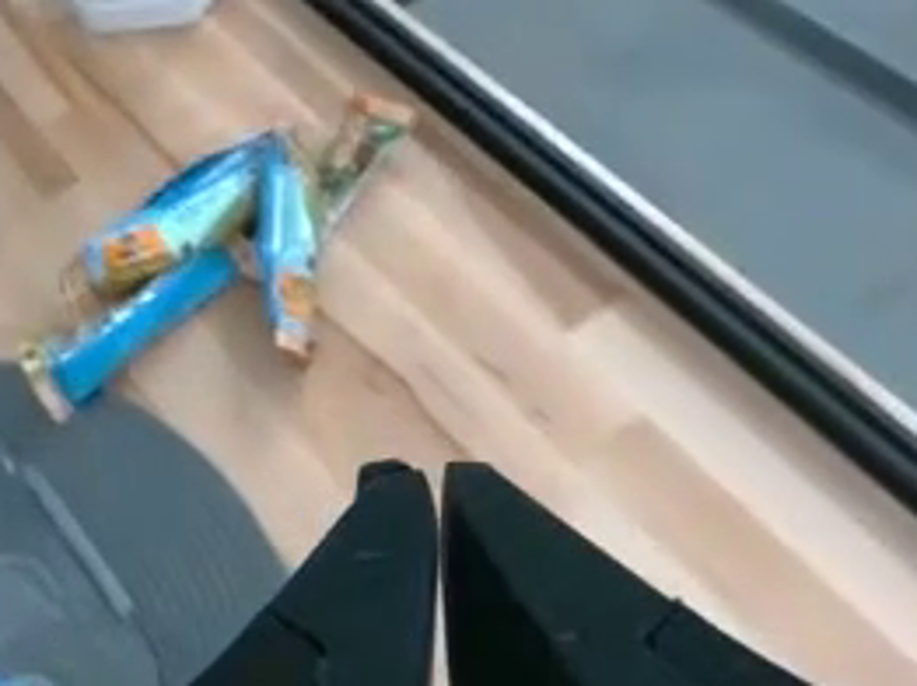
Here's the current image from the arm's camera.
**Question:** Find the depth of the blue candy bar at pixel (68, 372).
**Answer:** 536 mm.

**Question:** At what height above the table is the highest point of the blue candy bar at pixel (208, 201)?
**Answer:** 47 mm.

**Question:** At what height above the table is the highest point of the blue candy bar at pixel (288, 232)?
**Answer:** 44 mm.

